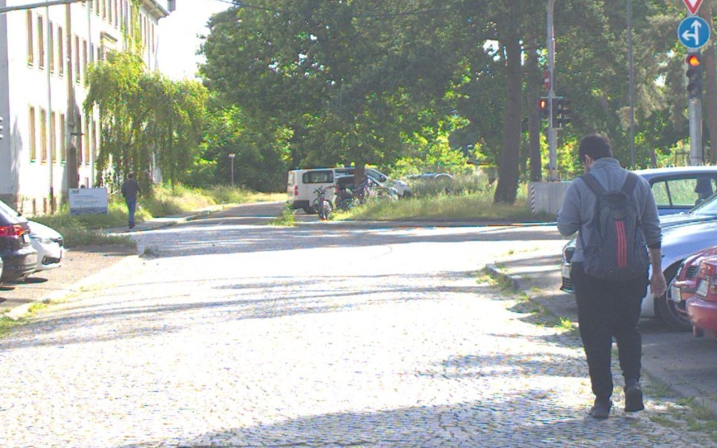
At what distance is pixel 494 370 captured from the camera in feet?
54.4

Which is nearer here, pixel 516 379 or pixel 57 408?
pixel 57 408

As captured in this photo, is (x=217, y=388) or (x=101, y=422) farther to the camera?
(x=217, y=388)

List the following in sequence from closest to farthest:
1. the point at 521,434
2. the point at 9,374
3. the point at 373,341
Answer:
the point at 521,434 → the point at 9,374 → the point at 373,341

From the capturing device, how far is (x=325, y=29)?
262 ft

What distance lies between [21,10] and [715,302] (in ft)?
164

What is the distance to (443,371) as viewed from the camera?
641 inches

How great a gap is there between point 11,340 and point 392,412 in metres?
8.69

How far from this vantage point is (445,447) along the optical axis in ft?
39.2

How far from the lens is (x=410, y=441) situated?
483 inches

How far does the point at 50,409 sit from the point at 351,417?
7.05 feet

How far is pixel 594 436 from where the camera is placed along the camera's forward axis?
12447 mm

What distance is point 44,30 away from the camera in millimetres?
77277

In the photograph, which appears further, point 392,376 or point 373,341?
point 373,341

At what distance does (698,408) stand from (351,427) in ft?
8.55

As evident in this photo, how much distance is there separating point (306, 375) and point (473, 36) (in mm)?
52921

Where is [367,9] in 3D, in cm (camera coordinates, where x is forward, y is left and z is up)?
(7945, -31, 777)

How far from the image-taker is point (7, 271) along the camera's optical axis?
24.8 m

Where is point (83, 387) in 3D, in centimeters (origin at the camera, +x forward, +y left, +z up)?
(1555, 196, -116)

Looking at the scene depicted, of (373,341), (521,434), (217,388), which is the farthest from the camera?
(373,341)

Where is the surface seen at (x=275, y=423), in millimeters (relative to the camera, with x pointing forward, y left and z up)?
(13199, 506, -1198)

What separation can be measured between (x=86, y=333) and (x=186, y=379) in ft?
19.7

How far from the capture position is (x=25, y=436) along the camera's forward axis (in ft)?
42.0
